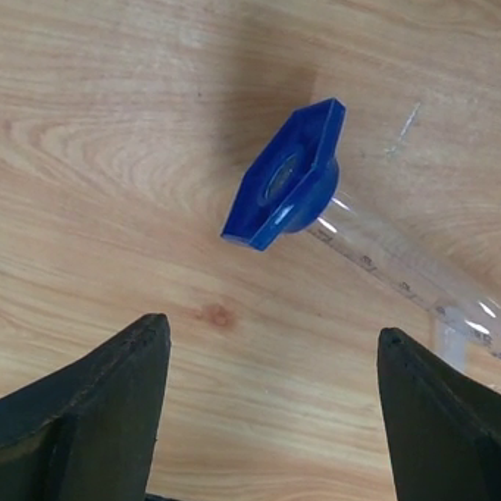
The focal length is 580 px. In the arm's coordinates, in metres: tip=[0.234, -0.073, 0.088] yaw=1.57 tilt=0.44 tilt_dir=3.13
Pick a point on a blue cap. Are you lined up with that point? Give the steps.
Blue cap: at (288, 185)
Spot straight below the gripper: (273, 225)
Error right in the image ≈ 0.004 m
Error up in the image ≈ 0.029 m
Image right, in the arm's axes = (cos(yaw), sin(yaw)) = (cos(1.57), sin(1.57)) = (0.001, 1.000)
Image up, in the arm's axes = (-sin(yaw), cos(yaw)) = (-1.000, 0.001)
Move = error right · image right + error up · image up = 0.004 · (0.001, 1.000) + 0.029 · (-1.000, 0.001) = (-0.029, 0.004) m
New position = tip + move = (0.234, -0.073) + (-0.029, 0.004) = (0.205, -0.069) m
Distance to move = √((-0.029)² + 0.004²) = 0.029 m
Lined up (within 0.02 m)? 0.029 ≥ 0.02, so no
